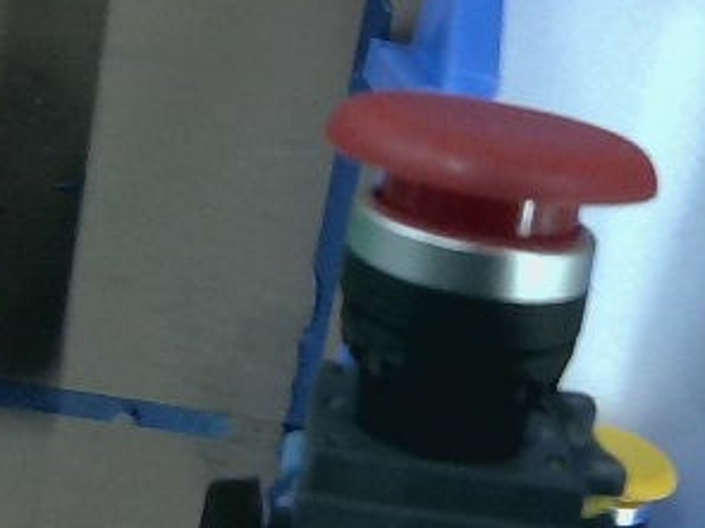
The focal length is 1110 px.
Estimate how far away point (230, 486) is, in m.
0.15
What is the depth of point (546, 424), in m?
0.14
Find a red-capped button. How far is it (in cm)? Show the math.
Location: (481, 170)
Edge pixels: (333, 141), (635, 201)
Apparent size = √((635 - 333)² + (201 - 141)²) = 308 px
Physical size ≈ 4.0 cm
Distance from the camera = focal length × physical size / apparent size = 1110 × 4.0 / 308 = 14.4 cm
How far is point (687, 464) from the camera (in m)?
0.38
